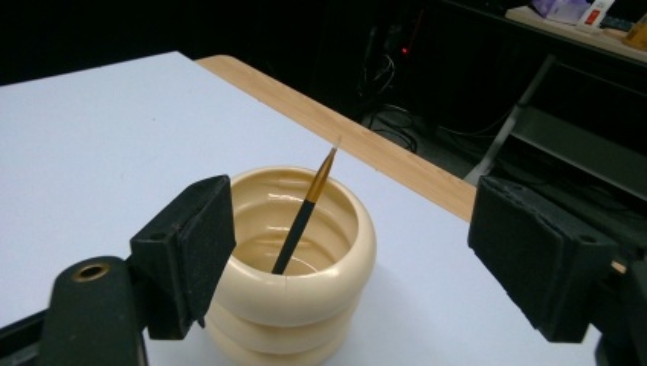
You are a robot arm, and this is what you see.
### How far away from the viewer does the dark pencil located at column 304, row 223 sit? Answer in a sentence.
I'd estimate 20.2 centimeters.

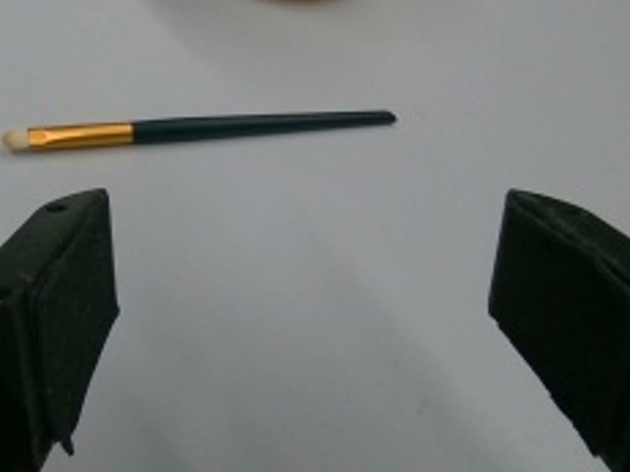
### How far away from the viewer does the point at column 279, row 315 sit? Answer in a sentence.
I'd estimate 19.0 centimeters.

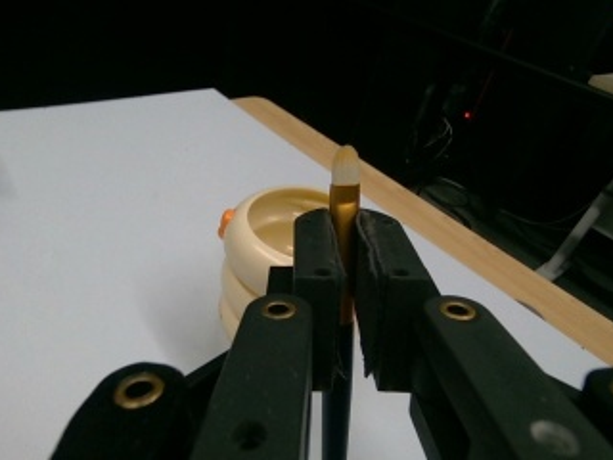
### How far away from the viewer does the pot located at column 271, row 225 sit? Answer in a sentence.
I'd estimate 31.2 centimeters.

